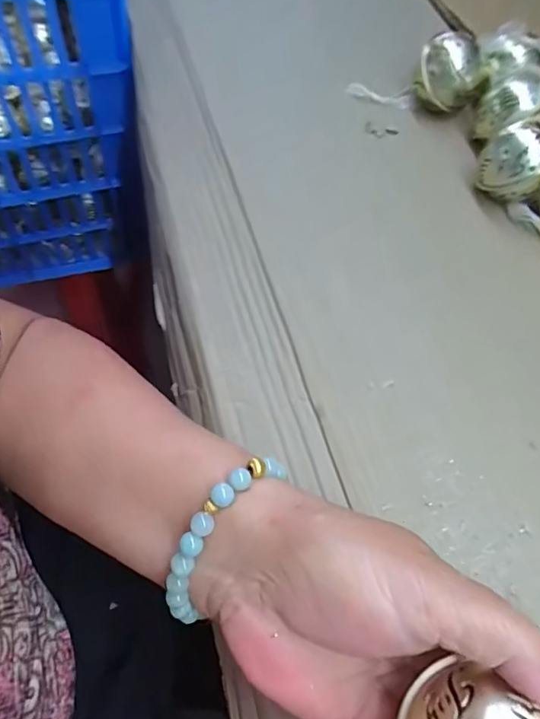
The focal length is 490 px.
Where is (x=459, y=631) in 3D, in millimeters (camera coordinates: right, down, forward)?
(57, 83, 148)

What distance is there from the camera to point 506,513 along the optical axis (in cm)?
27.2

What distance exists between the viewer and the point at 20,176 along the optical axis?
53.4cm

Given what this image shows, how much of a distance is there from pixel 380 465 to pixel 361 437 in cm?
1.8

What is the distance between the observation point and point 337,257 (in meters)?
0.61

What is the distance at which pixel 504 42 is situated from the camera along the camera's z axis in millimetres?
425

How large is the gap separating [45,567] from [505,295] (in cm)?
37.4

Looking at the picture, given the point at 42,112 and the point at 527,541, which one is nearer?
the point at 527,541

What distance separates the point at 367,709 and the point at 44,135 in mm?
535

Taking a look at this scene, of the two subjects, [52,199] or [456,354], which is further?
[52,199]

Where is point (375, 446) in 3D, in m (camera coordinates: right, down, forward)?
(0.060, 0.050, 0.278)

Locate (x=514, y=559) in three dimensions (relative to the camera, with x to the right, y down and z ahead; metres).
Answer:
(0.129, 0.106, 0.261)

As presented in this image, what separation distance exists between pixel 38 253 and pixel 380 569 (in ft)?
1.95

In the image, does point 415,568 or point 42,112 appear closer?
point 415,568

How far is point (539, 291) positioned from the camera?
36.0 centimetres

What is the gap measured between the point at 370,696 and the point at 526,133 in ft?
1.24

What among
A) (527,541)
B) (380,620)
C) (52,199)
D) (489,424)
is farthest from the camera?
(52,199)

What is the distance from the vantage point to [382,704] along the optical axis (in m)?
0.18

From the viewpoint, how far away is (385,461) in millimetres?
278

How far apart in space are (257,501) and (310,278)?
0.49 metres

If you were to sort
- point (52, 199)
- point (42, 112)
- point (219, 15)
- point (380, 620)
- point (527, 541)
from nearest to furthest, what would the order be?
point (380, 620)
point (527, 541)
point (42, 112)
point (52, 199)
point (219, 15)

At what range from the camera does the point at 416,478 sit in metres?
0.28

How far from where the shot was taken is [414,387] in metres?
0.31
